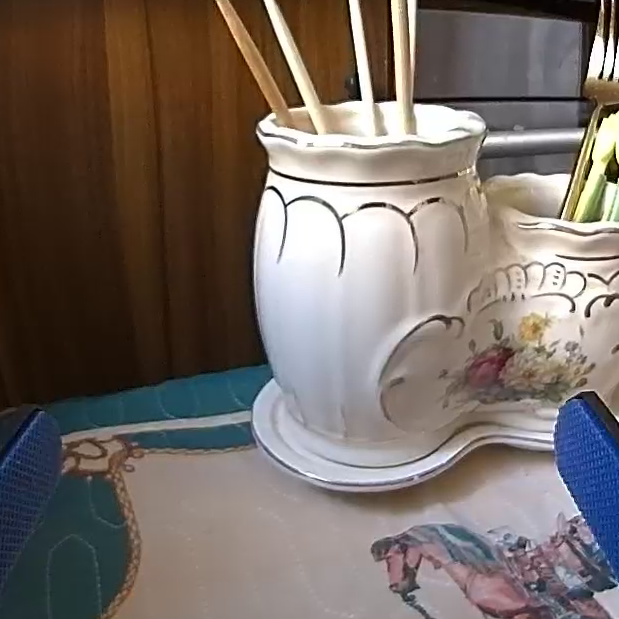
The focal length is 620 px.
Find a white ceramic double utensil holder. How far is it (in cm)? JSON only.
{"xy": [435, 312], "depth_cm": 20.4}
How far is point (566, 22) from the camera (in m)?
0.510
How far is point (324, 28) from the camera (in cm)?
44.5
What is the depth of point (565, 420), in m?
0.108
